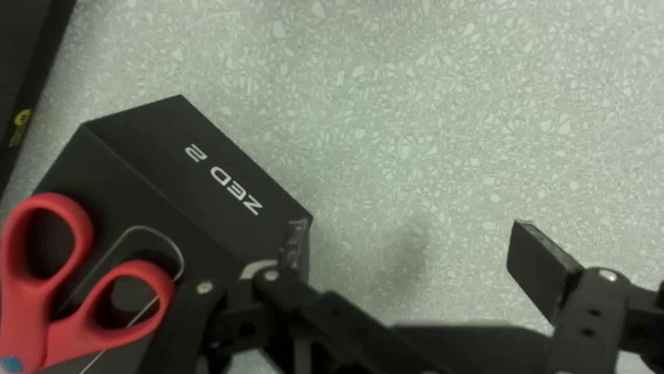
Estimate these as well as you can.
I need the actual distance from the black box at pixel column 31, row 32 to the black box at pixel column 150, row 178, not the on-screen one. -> 11.2 cm
